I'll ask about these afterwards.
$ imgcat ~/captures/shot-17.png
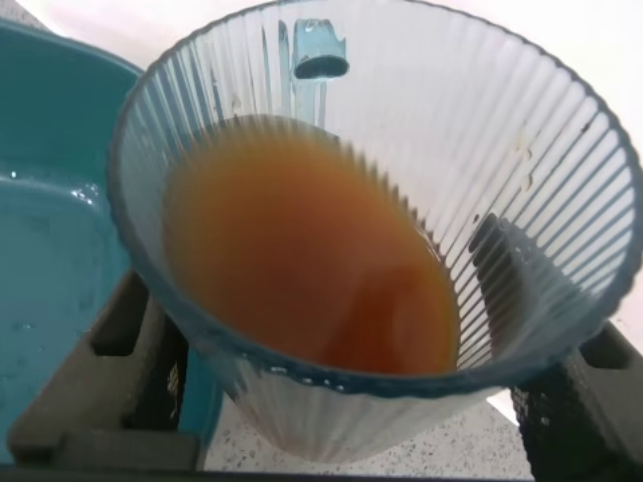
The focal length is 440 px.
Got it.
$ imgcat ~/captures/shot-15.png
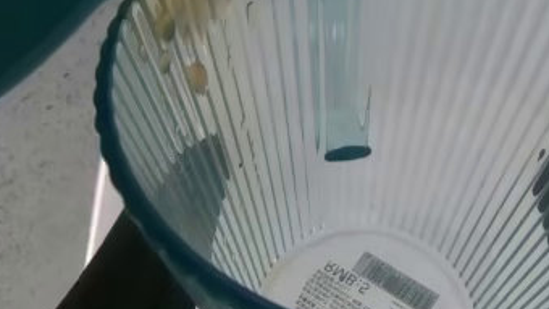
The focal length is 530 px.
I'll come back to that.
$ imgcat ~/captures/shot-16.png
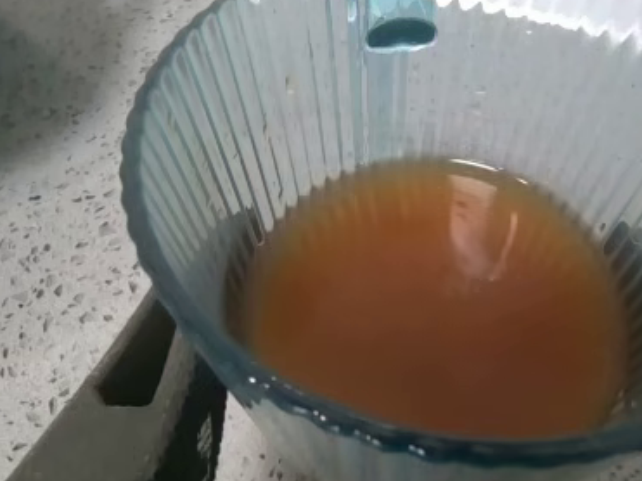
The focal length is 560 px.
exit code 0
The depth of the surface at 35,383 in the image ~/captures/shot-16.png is seventeen centimetres.
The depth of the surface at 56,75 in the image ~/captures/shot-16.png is twenty-five centimetres.
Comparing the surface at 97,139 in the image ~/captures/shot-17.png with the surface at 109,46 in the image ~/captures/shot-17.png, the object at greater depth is the surface at 109,46 in the image ~/captures/shot-17.png.
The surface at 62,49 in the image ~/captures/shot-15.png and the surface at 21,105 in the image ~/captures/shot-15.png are three centimetres apart.
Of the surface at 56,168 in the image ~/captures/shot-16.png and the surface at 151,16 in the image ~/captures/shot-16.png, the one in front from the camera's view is the surface at 56,168 in the image ~/captures/shot-16.png.
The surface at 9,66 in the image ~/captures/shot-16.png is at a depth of twenty-six centimetres.
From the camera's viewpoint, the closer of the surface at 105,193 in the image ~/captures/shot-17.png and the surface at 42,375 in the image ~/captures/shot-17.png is the surface at 42,375 in the image ~/captures/shot-17.png.
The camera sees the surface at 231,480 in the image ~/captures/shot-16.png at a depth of fifteen centimetres.
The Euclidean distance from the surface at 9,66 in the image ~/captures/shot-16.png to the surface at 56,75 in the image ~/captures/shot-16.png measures two centimetres.
